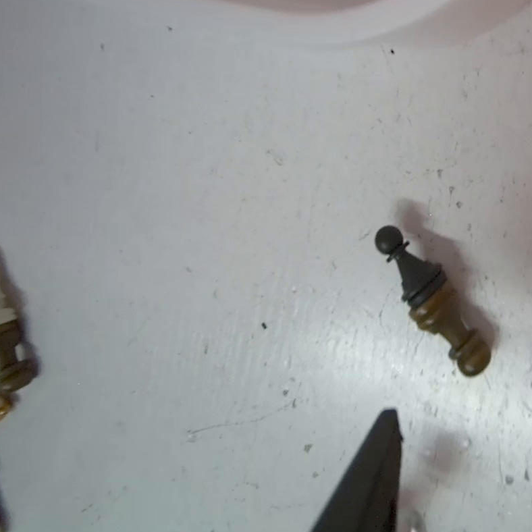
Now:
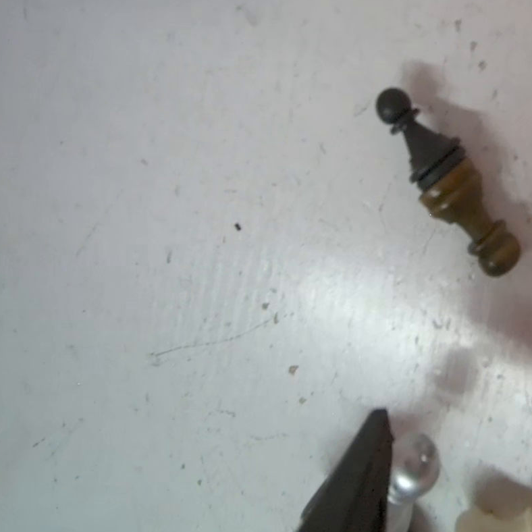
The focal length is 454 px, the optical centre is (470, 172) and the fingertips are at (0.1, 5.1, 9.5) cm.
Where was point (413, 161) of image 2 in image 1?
[404, 284]
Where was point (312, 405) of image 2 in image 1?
[323, 479]
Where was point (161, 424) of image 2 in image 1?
[195, 493]
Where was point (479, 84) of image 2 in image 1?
[457, 219]
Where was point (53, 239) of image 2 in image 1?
[110, 330]
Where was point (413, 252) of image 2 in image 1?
[407, 350]
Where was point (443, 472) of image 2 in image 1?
out of view
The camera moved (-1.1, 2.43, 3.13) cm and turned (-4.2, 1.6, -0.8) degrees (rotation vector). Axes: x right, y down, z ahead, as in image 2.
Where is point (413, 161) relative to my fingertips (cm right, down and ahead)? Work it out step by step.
Same point in image 1: (404, 284)
Lens distortion: small, but non-square pixels can throw off triangulation
Depth by eye ≈ 11.1 cm
Right of the camera = (x - centre x) * depth / focal length = (413 - 470) * 11.1 / 454 = -1.4 cm
Down from the camera = (y - centre y) * depth / focal length = (161 - 172) * 11.1 / 454 = -0.3 cm
From the fingertips = (right, down, depth) - fingertips = (-1.4, -0.3, 11.1) - (0.1, 5.1, 9.5) = (-1.5, -5.4, 1.6) cm
Would closing now pinch that exact spot? no
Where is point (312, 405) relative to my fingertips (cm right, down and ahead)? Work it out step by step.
Same point in image 1: (323, 479)
Lens distortion: small, but non-square pixels can throw off triangulation
Depth by eye ≈ 14.3 cm
Right of the camera ≈ -5.0 cm
Down from the camera ≈ 6.8 cm
From the fingertips = (right, down, depth) - fingertips = (-5.0, 6.8, 14.3) - (0.1, 5.1, 9.5) = (-5.1, 1.7, 4.8) cm
Would closing now pinch that exact spot? no
